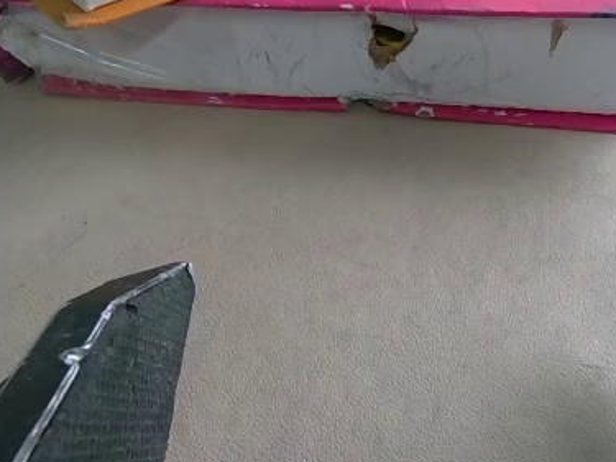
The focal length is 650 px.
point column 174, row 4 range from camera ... 14 centimeters
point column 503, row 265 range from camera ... 12 centimeters
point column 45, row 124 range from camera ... 16 centimeters
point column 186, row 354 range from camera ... 11 centimeters
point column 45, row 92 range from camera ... 17 centimeters
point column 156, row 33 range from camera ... 15 centimeters
